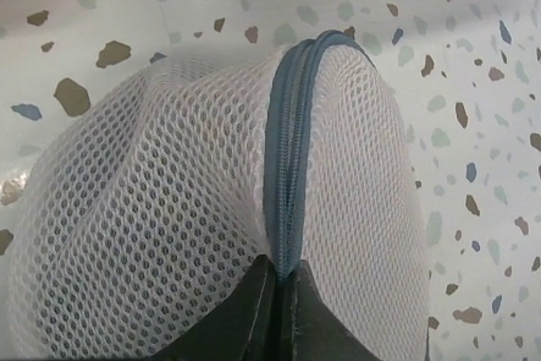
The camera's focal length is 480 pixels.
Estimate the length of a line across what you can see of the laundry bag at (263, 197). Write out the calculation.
Physical size ≈ 14.7 cm
Opposite edges: (26, 188), (418, 203)
Apparent size = √((418 - 26)² + (203 - 188)²) = 392 px
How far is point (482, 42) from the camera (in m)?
0.40
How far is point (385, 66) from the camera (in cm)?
33.5
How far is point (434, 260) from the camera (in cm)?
33.9
